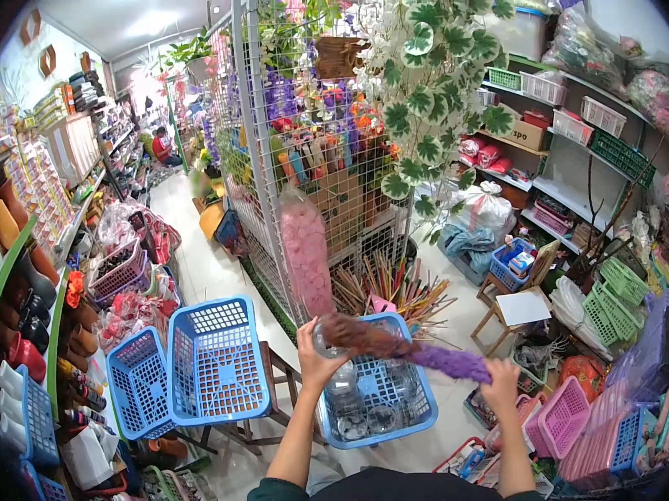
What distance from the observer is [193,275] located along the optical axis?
2062mm

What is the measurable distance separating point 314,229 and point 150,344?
89.1 cm

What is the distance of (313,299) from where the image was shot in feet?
3.193

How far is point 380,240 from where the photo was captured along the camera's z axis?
1355mm

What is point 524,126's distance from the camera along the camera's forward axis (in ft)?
4.737

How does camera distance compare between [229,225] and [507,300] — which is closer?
[507,300]

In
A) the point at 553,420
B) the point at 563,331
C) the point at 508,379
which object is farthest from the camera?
the point at 563,331

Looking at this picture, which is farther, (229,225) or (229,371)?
(229,225)

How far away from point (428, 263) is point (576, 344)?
1323 millimetres

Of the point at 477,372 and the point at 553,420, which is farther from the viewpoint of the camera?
the point at 553,420

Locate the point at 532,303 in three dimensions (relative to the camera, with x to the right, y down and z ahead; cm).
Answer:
(119.3, 32.9, 118.3)

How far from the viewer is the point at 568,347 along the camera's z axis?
1.026m

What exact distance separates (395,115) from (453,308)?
1623mm

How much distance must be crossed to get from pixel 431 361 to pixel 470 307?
1567mm

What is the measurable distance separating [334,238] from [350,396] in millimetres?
671

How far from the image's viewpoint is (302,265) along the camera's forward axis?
88.4 cm

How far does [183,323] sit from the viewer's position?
2.591 feet

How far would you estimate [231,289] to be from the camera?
1.973m

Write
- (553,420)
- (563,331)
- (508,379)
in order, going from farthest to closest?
(563,331) > (553,420) > (508,379)

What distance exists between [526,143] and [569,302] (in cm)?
128.9

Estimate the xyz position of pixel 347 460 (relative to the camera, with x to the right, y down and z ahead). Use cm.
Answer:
(5.7, 114.1, 104.0)

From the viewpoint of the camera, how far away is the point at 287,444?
14.46 inches

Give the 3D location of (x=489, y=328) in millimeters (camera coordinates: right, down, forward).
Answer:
(1142, 583, 1588)
